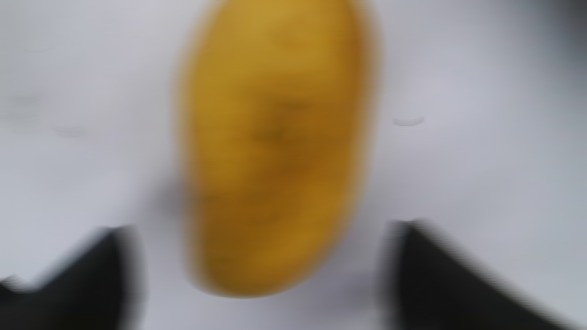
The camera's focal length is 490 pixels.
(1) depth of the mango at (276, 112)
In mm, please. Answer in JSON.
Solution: {"value_mm": 141}
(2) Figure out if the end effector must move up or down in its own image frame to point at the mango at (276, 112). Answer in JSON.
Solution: {"value": "up"}
